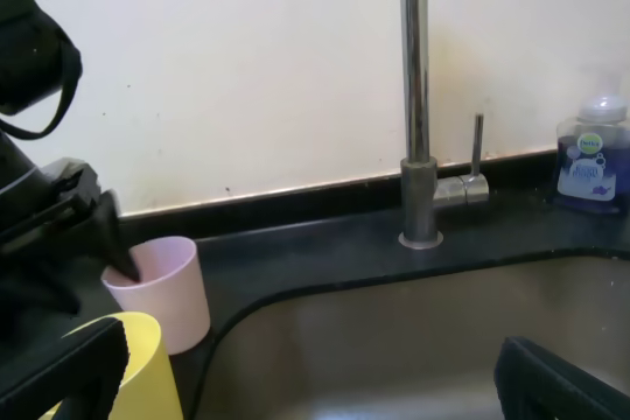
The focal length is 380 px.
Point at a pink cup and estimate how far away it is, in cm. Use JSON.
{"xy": [168, 296], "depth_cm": 30.4}
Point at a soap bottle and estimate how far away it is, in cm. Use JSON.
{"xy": [601, 135], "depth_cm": 43.0}
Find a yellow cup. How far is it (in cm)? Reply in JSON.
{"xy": [147, 400], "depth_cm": 20.9}
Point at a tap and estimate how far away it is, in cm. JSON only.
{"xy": [427, 194], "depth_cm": 40.4}
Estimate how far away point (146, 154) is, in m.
0.480
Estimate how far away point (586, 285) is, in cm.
39.6
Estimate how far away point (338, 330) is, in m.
0.411
